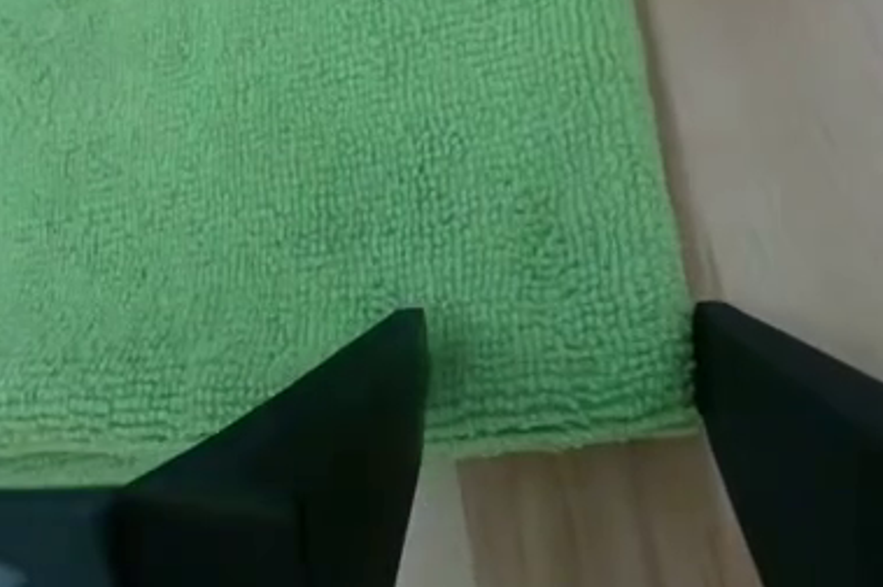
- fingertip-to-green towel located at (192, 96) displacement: 6.6 cm left, 2.6 cm up, 4.5 cm forward
